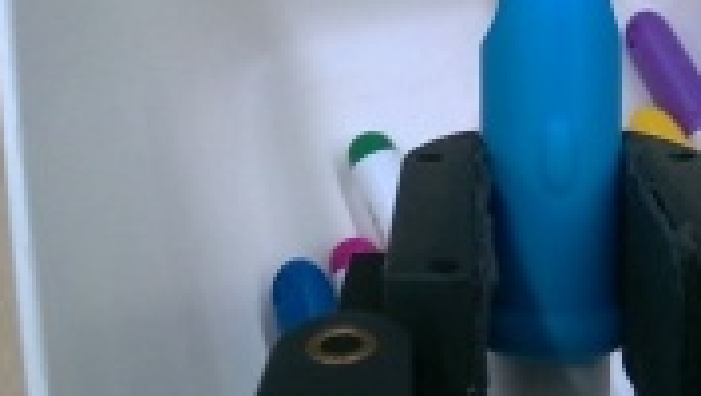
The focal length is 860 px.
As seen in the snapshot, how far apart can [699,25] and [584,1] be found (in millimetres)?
179

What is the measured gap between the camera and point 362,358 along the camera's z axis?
6.9 cm

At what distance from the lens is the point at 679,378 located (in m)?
0.07

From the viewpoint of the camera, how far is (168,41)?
226 millimetres

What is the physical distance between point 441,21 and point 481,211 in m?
0.20

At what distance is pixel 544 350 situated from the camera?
92 mm

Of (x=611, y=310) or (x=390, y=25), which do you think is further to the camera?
(x=390, y=25)

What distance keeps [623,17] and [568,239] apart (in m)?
0.20

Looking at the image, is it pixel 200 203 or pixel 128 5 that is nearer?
pixel 128 5

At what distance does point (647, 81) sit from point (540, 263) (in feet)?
0.61

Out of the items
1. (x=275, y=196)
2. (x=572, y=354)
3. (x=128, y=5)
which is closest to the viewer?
(x=572, y=354)

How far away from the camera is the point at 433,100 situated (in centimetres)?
27.0

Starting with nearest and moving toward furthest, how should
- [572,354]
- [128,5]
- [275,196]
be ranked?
1. [572,354]
2. [128,5]
3. [275,196]

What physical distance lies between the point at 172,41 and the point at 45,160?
117 mm

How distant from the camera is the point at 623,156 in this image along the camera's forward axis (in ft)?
0.32

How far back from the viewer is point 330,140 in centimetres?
26.6

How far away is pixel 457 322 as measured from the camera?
0.243 ft

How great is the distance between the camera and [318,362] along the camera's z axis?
0.227 ft

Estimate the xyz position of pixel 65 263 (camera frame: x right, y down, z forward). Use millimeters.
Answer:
(-35, 8, 116)

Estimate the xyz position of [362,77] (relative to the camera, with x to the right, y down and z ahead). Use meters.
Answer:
(0.004, -0.038, 0.273)

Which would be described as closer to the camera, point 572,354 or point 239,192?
point 572,354

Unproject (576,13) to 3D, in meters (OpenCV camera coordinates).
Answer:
(0.028, -0.023, 0.103)

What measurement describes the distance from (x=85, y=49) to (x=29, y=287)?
66 millimetres
